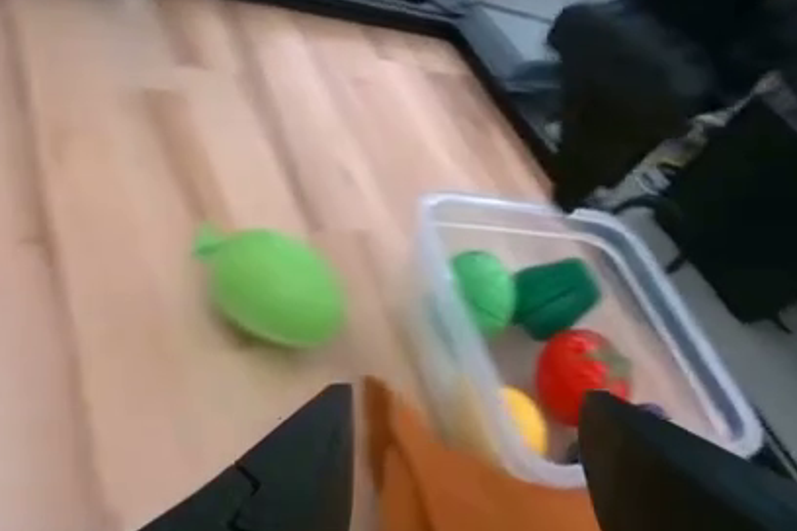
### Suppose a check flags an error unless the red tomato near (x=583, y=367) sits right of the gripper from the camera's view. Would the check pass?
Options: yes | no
yes

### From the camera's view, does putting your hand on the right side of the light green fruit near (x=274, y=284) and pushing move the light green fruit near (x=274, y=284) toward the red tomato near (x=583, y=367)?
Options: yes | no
no

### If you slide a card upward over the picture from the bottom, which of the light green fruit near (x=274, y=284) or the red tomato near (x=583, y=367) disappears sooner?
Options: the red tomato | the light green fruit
the red tomato

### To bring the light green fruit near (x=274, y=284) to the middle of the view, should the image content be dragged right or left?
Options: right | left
right

